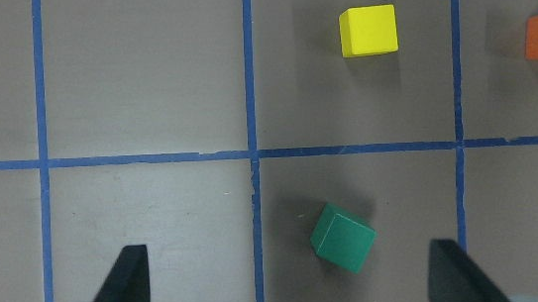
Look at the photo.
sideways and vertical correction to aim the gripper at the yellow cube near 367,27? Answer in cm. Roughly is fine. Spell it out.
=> Right eleven centimetres / up eight centimetres.
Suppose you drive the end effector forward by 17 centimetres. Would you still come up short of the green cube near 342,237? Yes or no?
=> Yes.
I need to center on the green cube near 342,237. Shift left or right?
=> Right.
